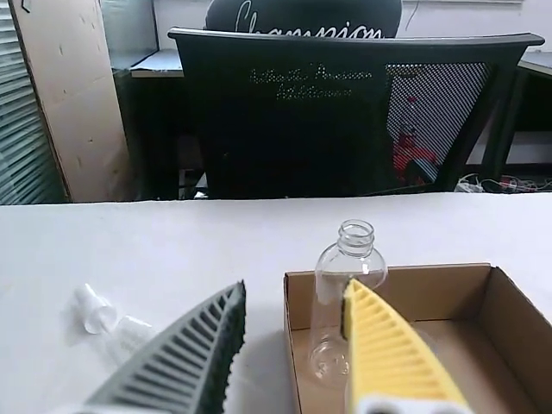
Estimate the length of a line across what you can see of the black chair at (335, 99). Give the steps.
Real size ≈ 52.2 cm
Edge pixels: (189, 99), (493, 99)
Apparent size = 493 - 189 = 304 px
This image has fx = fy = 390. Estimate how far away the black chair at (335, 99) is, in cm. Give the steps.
Distance from the camera = focal length * real size / apparent size = 390 * 52.2 / 304 = 67.0 cm
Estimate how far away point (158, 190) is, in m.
2.112
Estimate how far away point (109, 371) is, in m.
0.324
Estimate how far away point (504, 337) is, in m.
0.301
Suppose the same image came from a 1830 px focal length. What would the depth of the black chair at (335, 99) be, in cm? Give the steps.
Distance from the camera = focal length * real size / apparent size = 1830 * 52.2 / 304 = 314.2 cm
